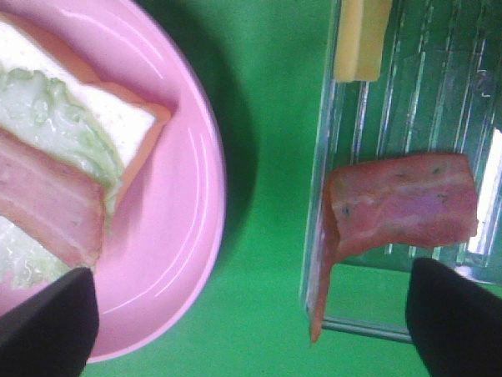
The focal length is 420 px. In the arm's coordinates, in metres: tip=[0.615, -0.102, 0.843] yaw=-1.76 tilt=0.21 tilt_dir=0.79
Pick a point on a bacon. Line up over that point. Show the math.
Bacon: at (401, 209)
Spot straight below the gripper: (275, 204)
Offset right in the image ≈ 0.059 m
Offset up in the image ≈ 0.002 m
Image right, in the arm's axes = (cos(yaw), sin(yaw)) = (cos(-1.76), sin(-1.76)) = (-0.188, -0.982)
Image up, in the arm's axes = (-sin(yaw), cos(yaw)) = (0.982, -0.188)
Move = offset right × image right + offset up × image up = 0.059 × (-0.188, -0.982) + 0.002 × (0.982, -0.188) = (-0.009, -0.058) m
Target = tip + move = (0.615, -0.102) + (-0.009, -0.058) = (0.606, -0.160) m
Length of the move = √((-0.009)² + (-0.058)²) = 0.059 m
Lined up before the move (within 0.02 m)? 0.059 ≥ 0.02, so no
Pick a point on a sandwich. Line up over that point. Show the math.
Sandwich: at (47, 167)
Spot straight below the gripper: (275, 204)
Offset right in the image ≈ -0.103 m
Offset up in the image ≈ 0.020 m
Image right, in the arm's axes = (cos(yaw), sin(yaw)) = (cos(-1.76), sin(-1.76)) = (-0.188, -0.982)
Image up, in the arm's axes = (-sin(yaw), cos(yaw)) = (0.982, -0.188)
Move = offset right × image right + offset up × image up = -0.103 × (-0.188, -0.982) + 0.020 × (0.982, -0.188) = (0.039, 0.097) m
Target = tip + move = (0.615, -0.102) + (0.039, 0.097) = (0.654, -0.005) m
Length of the move = √(0.039² + 0.097²) = 0.105 m
Lined up before the move (within 0.02 m)? 0.105 ≥ 0.02, so no
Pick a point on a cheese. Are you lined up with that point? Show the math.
Cheese: at (363, 37)
Spot straight below the gripper: (275, 204)
Offset right in the image ≈ 0.028 m
Offset up in the image ≈ 0.071 m
Image right, in the arm's axes = (cos(yaw), sin(yaw)) = (cos(-1.76), sin(-1.76)) = (-0.188, -0.982)
Image up, in the arm's axes = (-sin(yaw), cos(yaw)) = (0.982, -0.188)
Move = offset right × image right + offset up × image up = 0.028 × (-0.188, -0.982) + 0.071 × (0.982, -0.188) = (0.064, -0.041) m
Target = tip + move = (0.615, -0.102) + (0.064, -0.041) = (0.679, -0.143) m
Length of the move = √(0.064² + (-0.041)²) = 0.076 m
Lined up (within 0.02 m)? 0.076 ≥ 0.02, so no
